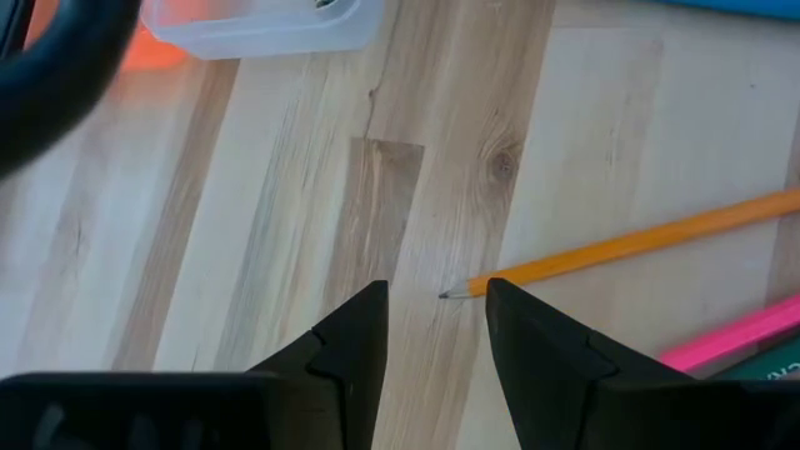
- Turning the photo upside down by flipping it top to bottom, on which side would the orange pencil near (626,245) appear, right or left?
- right
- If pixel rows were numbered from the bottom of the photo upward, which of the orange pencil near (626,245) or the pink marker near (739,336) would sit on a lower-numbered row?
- the pink marker
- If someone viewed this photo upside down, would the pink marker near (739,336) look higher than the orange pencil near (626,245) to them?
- yes
